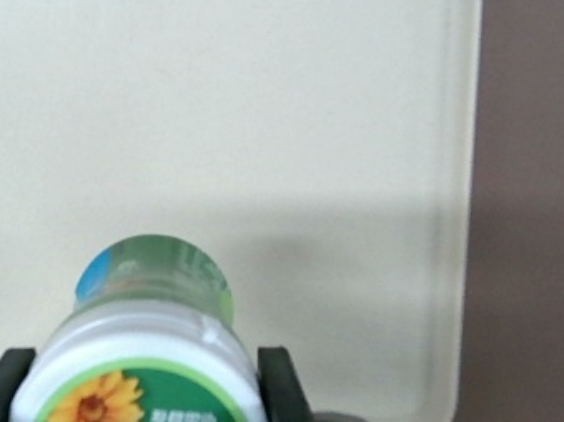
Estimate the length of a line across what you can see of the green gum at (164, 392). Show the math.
Physical size ≈ 4.7 cm
Edges: (15, 392), (258, 392)
Apparent size = 258 - 15 = 243 px
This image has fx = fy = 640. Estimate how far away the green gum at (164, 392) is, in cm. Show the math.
Depth = focal length × physical size / apparent size = 640 × 4.7 / 243 = 12.4 cm
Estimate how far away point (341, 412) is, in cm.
34.0
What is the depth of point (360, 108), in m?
0.324
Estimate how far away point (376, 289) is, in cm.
33.3
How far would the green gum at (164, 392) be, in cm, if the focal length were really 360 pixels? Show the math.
Depth = focal length × physical size / apparent size = 360 × 4.7 / 243 = 7.0 cm
